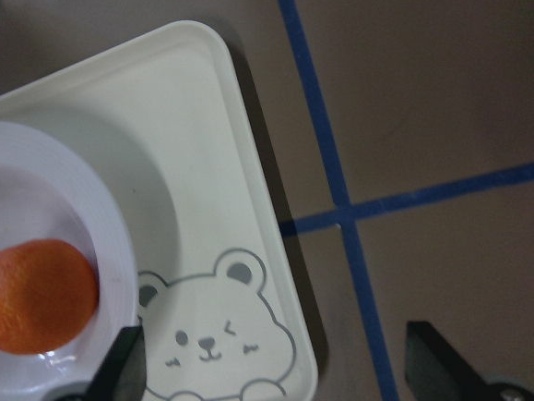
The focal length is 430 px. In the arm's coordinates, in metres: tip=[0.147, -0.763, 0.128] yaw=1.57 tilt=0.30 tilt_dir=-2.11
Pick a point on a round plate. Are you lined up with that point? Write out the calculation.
Round plate: at (16, 188)
Going straight down, the gripper lands at: (308, 276)
Offset right in the picture ≈ -0.200 m
Offset up in the picture ≈ 0.061 m
Picture right, in the arm's axes = (cos(yaw), sin(yaw)) = (cos(1.57), sin(1.57)) = (0.001, 1.000)
Picture up, in the arm's axes = (-sin(yaw), cos(yaw)) = (-1.000, 0.001)
Move = offset right · picture right + offset up · picture up = -0.200 · (0.001, 1.000) + 0.061 · (-1.000, 0.001) = (-0.061, -0.200) m
New position = tip + move = (0.147, -0.763) + (-0.061, -0.200) = (0.086, -0.963) m
Length of the move = √((-0.061)² + (-0.200)²) = 0.209 m
Lined up (within 0.02 m)? 0.209 ≥ 0.02, so no
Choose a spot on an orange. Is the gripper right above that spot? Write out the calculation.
Orange: at (30, 298)
Going straight down, the gripper lands at: (308, 276)
Offset right in the picture ≈ -0.150 m
Offset up in the picture ≈ -0.005 m
Picture right, in the arm's axes = (cos(yaw), sin(yaw)) = (cos(1.57), sin(1.57)) = (0.001, 1.000)
Picture up, in the arm's axes = (-sin(yaw), cos(yaw)) = (-1.000, 0.001)
Move = offset right · picture right + offset up · picture up = -0.150 · (0.001, 1.000) + (-0.005) · (-1.000, 0.001) = (0.005, -0.150) m
New position = tip + move = (0.147, -0.763) + (0.005, -0.150) = (0.152, -0.913) m
Length of the move = √(0.005² + (-0.150)²) = 0.150 m
Lined up (within 0.02 m)? 0.150 ≥ 0.02, so no
